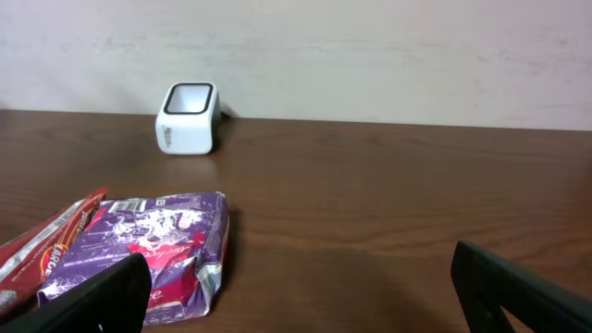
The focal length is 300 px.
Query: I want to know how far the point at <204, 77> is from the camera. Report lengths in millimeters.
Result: 578 millimeters.
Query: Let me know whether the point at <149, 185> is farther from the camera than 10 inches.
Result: Yes.
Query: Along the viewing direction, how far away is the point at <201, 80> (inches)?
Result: 23.0 inches.
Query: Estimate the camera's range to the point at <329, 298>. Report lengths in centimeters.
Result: 26.6 centimeters.
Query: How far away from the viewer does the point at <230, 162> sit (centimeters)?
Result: 46.6 centimeters.
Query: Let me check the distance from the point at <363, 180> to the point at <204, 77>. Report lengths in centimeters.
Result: 36.6 centimeters.
